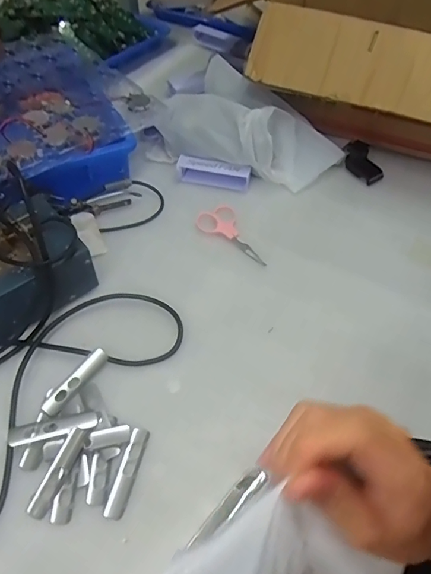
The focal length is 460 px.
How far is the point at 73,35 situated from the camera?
79.5 centimetres

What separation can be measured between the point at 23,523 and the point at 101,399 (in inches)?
4.68

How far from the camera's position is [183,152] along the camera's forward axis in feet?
2.111

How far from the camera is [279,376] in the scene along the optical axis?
472mm

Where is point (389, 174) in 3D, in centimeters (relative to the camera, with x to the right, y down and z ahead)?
(24.9, -16.1, 65.7)

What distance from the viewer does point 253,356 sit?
48.6 cm

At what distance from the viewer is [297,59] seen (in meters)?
0.568

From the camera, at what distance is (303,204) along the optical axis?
615mm

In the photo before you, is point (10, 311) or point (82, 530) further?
point (10, 311)

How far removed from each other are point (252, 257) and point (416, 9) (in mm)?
563

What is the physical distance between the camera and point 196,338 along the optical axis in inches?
19.58

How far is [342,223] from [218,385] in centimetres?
28.6

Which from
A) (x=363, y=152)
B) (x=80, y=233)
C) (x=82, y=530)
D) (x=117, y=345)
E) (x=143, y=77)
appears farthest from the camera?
(x=143, y=77)

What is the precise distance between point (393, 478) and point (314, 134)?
523 mm

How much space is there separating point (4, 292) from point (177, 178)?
297mm

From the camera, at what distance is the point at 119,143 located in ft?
1.887

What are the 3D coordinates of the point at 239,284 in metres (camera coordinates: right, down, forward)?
(0.028, -0.003, 0.537)

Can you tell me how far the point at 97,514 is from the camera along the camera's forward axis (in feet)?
1.272

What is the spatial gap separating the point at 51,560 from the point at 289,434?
0.257 meters

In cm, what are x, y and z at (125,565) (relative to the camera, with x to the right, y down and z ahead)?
(-7.2, 22.3, 36.6)

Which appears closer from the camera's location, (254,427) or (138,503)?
(138,503)

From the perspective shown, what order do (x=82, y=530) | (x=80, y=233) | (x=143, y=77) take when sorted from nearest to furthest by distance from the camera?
(x=82, y=530)
(x=80, y=233)
(x=143, y=77)

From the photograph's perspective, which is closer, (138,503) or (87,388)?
(138,503)
